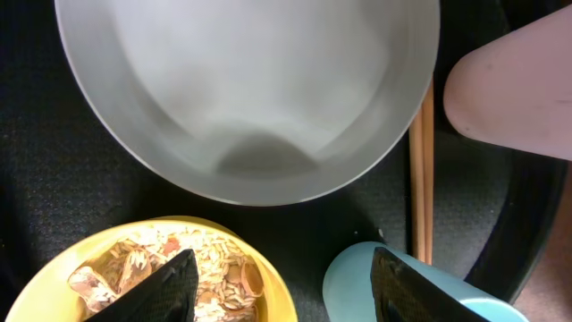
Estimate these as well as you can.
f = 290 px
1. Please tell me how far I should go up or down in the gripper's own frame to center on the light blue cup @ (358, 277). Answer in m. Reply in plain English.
The TCP, moving up or down in gripper coordinates to center on the light blue cup @ (358, 277), needs to go 0.049 m down.
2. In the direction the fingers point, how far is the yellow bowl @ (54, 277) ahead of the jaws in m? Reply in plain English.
In the gripper's forward direction, the gap from the tips to the yellow bowl @ (54, 277) measures 0.012 m.
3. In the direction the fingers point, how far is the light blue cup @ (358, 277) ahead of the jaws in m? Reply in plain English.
In the gripper's forward direction, the gap from the tips to the light blue cup @ (358, 277) measures 0.039 m.
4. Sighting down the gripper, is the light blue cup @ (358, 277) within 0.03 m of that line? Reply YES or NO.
NO
